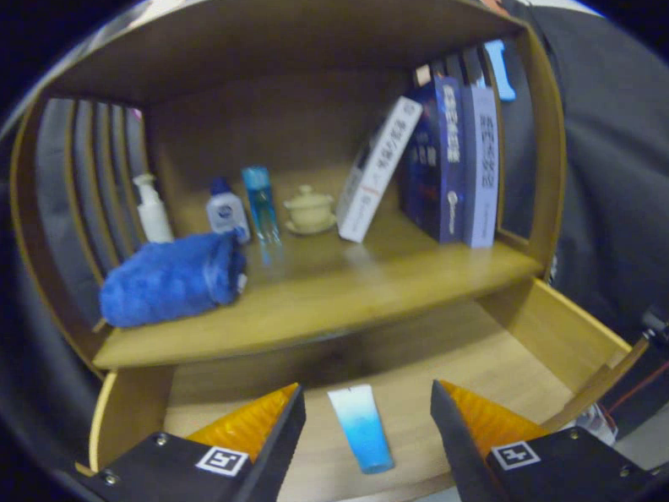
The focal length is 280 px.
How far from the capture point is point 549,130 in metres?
0.214

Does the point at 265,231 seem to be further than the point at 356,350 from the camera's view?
Yes

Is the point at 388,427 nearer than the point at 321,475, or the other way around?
the point at 321,475

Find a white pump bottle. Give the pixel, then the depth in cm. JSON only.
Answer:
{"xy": [151, 210], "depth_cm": 39.1}

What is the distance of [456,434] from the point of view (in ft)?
0.261

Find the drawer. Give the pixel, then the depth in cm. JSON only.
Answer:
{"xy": [496, 347], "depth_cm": 28.8}

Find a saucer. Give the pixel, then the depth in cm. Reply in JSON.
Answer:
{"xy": [312, 231], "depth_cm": 45.9}

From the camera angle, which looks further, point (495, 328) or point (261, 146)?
point (261, 146)

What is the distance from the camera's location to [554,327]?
234 millimetres

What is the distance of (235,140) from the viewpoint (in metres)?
0.472

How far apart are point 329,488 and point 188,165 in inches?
23.70

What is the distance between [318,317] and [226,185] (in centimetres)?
33.6

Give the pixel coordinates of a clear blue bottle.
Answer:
[262, 204]

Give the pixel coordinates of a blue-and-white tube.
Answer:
(361, 427)

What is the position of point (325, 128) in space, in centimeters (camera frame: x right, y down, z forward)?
(-2.4, -27.8, 50.0)

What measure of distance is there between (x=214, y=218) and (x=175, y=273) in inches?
8.33

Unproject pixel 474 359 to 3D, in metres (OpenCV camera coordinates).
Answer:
(0.168, 0.148, 0.279)

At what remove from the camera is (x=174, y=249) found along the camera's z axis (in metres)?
0.308

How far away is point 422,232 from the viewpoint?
16.53 inches

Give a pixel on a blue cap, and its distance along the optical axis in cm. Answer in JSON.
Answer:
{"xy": [220, 185], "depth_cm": 43.7}

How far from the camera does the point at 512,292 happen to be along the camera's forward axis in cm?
30.6

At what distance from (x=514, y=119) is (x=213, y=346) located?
962mm

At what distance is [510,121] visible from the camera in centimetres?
63.0
